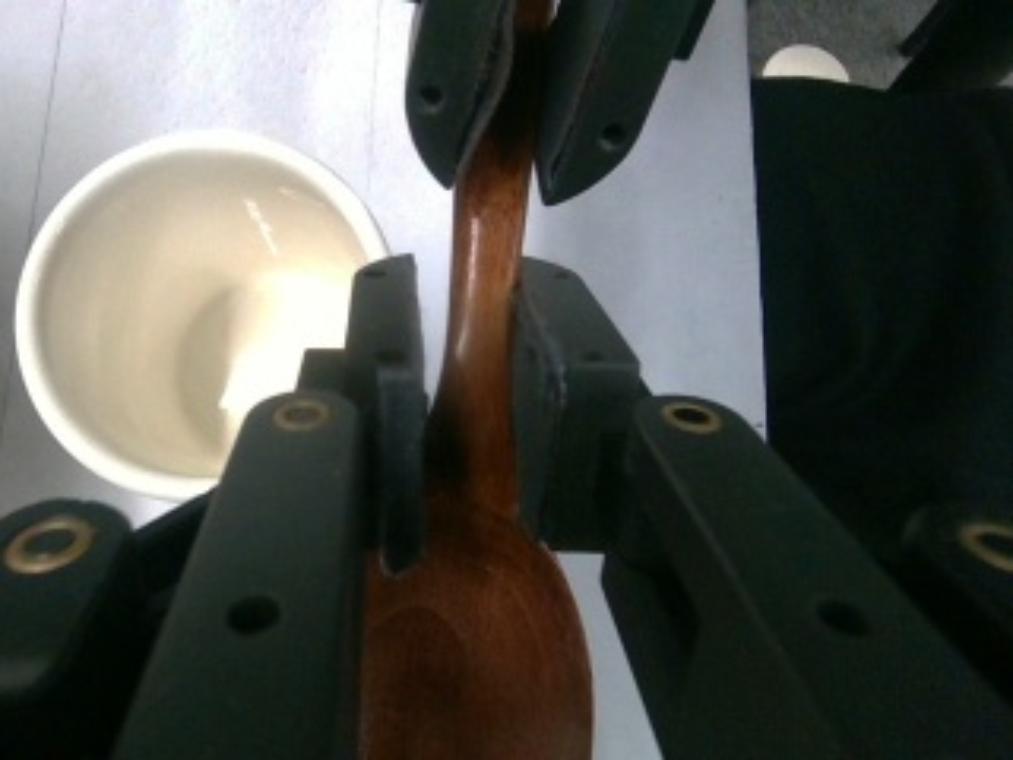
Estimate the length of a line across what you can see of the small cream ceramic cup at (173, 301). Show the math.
Actual size ≈ 6.1 cm
Edge pixels: (55, 432), (306, 155)
Apparent size = sqrt((306 - 55)^2 + (432 - 155)^2) = 374 px
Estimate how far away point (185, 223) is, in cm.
13.4
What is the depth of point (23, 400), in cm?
17.8
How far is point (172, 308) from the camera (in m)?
0.152
